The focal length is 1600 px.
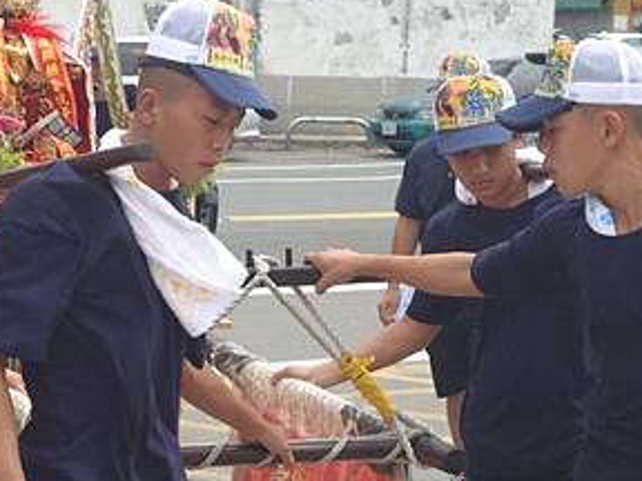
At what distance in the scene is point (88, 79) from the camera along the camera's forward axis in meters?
5.98

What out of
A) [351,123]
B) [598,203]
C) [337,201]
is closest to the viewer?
[598,203]

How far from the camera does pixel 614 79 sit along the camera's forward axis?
11.0 ft

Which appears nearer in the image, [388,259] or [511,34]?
[388,259]

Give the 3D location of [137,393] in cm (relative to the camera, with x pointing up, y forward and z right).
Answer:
(-29, 304, -35)

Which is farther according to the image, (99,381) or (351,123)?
(351,123)

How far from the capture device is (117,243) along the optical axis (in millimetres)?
3006

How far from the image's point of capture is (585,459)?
3.45 meters

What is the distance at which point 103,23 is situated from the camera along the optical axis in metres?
6.48

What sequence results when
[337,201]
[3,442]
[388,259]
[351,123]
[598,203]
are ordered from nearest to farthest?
1. [3,442]
2. [598,203]
3. [388,259]
4. [337,201]
5. [351,123]

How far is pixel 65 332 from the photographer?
2.99 metres

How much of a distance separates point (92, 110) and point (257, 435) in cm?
263

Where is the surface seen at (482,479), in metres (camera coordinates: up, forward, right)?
(-0.61, 4.09, 0.41)

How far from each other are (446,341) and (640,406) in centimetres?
311

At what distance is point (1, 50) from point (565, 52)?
8.39 feet

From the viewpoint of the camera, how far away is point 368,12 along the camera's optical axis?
88.8ft

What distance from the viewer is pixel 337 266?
3886 millimetres

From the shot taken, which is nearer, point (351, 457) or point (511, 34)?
point (351, 457)

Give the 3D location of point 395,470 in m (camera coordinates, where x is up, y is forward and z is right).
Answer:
(-0.56, 3.85, 0.18)

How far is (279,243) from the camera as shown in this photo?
44.7 feet

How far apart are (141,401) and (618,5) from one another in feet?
122

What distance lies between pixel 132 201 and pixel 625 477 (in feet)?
3.84

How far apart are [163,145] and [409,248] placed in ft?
13.0
